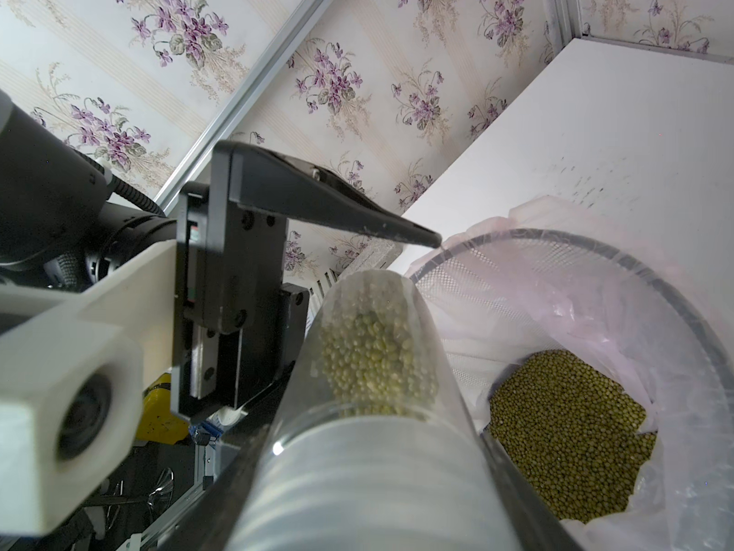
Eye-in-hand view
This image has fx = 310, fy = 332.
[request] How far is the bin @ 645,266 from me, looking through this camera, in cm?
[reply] Approximately 17.6 cm.
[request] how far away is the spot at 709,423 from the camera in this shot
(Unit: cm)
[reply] Approximately 14.4 cm.
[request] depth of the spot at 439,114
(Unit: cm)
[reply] Approximately 67.5 cm.
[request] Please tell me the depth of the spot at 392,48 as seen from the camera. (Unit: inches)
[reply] Approximately 22.3 in.
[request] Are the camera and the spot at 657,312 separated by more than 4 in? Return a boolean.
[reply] True
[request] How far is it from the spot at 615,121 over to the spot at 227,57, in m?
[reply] Approximately 0.637 m.
